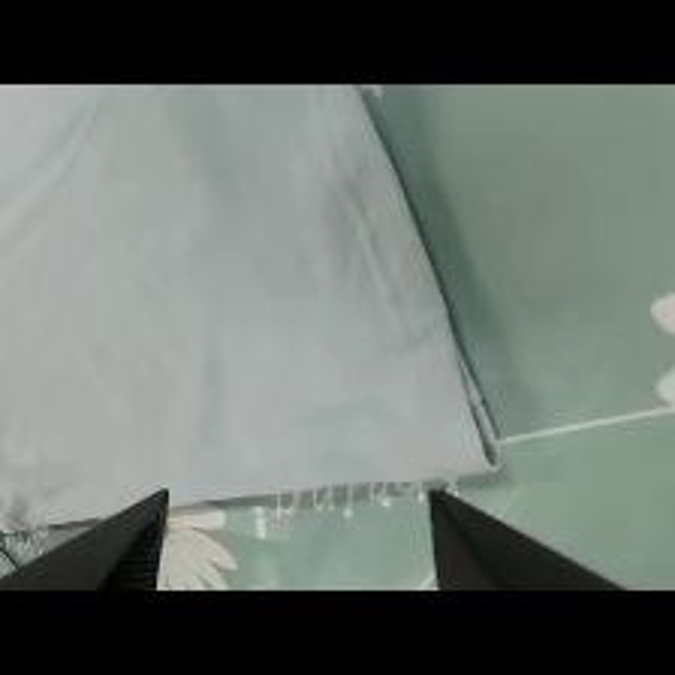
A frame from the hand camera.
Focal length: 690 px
- measured depth of the point at [218, 293]: 281 millimeters
- the point at [510, 188] depth (from camera): 195 millimeters
- the point at [43, 209] depth (from camera): 331 millimeters
- line length the point at [43, 209] to the point at [510, 188]: 228 millimeters
- the point at [251, 326] distance from viewpoint: 276 millimeters
- the point at [64, 456] camera distance: 408 millimeters
- farther object (the point at [486, 194] | the point at [194, 103]): the point at [194, 103]
